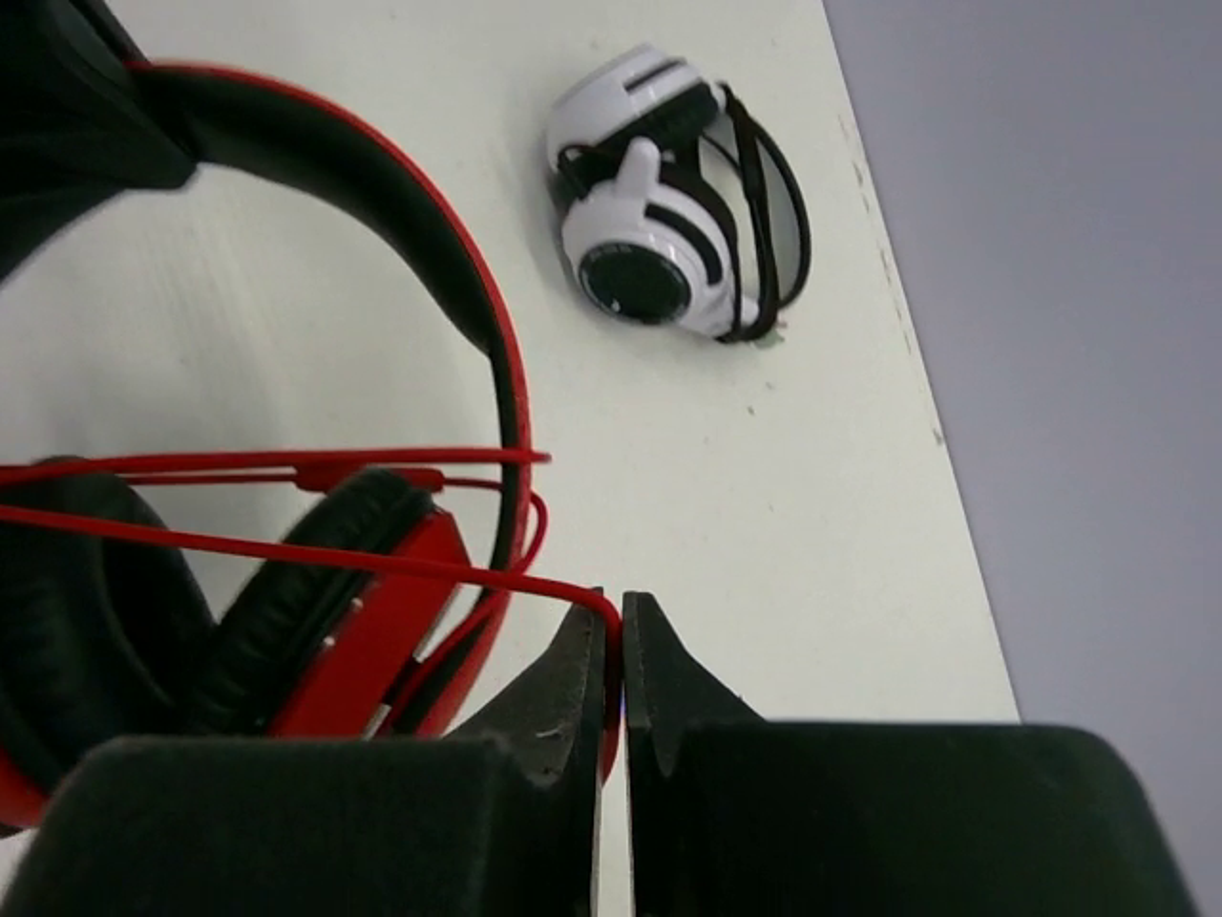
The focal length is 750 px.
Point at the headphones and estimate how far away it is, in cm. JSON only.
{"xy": [646, 230], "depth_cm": 38.8}
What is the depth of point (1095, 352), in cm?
53.3
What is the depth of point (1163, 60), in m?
0.449
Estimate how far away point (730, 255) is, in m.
0.411
